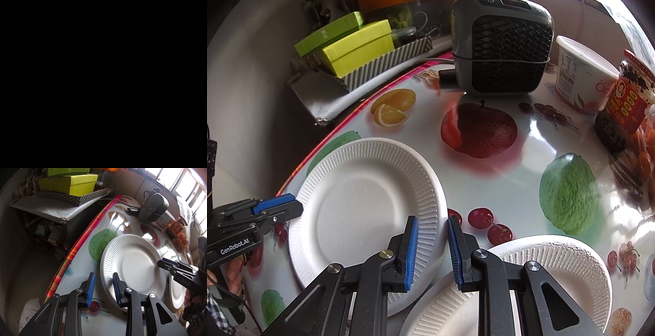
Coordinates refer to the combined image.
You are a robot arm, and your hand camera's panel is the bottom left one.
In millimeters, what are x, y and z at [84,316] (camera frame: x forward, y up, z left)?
(95, -97, 30)

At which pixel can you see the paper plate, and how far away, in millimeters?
(136,266), 157 millimeters

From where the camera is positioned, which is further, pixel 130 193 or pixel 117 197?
pixel 130 193

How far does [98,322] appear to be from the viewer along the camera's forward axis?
94mm

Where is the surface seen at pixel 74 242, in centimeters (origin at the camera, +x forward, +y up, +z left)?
(37.2, 6.0, 14.0)

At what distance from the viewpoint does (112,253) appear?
146mm

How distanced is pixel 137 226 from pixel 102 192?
225 mm

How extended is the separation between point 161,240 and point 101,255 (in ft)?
0.838

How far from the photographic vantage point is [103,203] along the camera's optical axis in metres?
0.353

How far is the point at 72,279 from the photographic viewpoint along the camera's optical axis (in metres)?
0.118

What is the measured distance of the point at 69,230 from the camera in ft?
0.875

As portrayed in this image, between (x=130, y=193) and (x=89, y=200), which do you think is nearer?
(x=89, y=200)

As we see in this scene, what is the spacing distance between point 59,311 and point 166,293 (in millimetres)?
239

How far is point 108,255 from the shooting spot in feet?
0.460

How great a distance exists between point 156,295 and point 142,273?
66 millimetres

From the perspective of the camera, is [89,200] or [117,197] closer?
[89,200]

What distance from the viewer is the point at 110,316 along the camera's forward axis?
0.104 meters

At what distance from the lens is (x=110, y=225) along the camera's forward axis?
19.5cm
